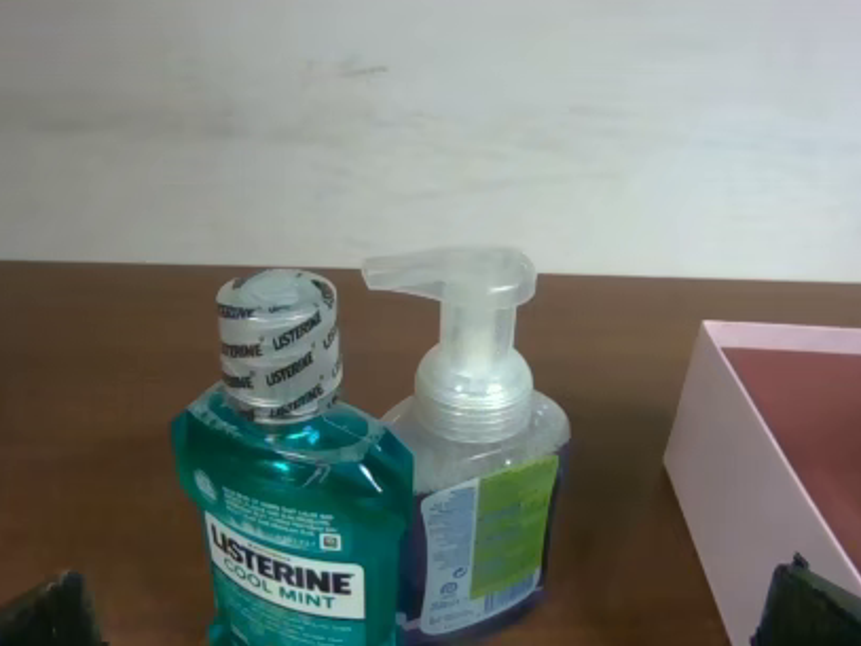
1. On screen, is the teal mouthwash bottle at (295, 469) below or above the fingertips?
above
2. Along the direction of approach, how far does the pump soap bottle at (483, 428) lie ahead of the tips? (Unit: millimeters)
127 millimeters
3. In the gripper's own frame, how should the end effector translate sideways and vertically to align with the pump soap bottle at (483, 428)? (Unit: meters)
0.017 meters to the right, 0.049 meters down
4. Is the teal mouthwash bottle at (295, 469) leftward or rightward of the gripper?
left
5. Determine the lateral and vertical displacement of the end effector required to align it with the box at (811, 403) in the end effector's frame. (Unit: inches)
8.0 inches to the right, 4.3 inches down
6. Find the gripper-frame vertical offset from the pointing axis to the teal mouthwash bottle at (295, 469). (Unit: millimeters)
35 millimeters down
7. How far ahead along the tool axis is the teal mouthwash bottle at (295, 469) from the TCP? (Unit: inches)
3.3 inches
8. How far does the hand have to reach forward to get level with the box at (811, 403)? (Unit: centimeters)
25.1 centimeters
